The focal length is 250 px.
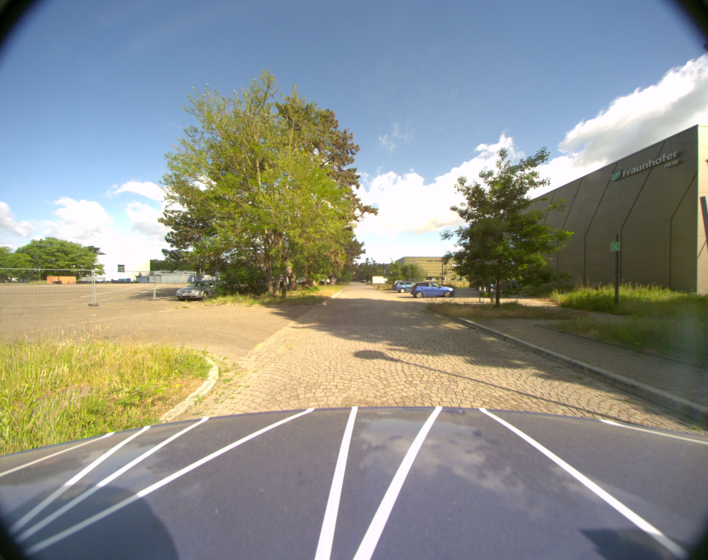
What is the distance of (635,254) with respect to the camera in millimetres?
16859

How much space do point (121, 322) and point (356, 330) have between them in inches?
358

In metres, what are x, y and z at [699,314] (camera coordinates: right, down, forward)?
(13.34, 1.22, 9.63)

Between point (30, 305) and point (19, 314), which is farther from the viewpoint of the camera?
point (30, 305)

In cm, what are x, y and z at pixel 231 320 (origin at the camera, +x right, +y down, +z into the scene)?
(-495, 152, 994)

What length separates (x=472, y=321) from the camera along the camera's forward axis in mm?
9511

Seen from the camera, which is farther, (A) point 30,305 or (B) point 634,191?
(B) point 634,191

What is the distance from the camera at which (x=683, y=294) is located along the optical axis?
14.3 metres

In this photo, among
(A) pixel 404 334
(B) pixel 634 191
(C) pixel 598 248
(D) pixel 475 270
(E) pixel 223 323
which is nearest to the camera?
(A) pixel 404 334

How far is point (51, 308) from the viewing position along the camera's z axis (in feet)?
44.1

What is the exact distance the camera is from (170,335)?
292 inches

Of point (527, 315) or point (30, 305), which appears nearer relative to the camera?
point (527, 315)

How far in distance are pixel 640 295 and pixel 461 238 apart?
11227 millimetres

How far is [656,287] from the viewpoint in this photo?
1437 cm

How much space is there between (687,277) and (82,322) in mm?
29775

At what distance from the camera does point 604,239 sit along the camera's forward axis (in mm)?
18985

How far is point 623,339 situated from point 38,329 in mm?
16312

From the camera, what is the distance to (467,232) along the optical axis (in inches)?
484

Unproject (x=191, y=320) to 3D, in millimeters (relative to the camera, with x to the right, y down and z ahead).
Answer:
(-6550, 1496, 9946)

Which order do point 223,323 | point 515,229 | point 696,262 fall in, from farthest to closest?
1. point 696,262
2. point 515,229
3. point 223,323

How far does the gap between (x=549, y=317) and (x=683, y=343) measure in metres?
4.78

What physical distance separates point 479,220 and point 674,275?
14.6 metres

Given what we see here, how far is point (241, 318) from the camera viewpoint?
34.3ft
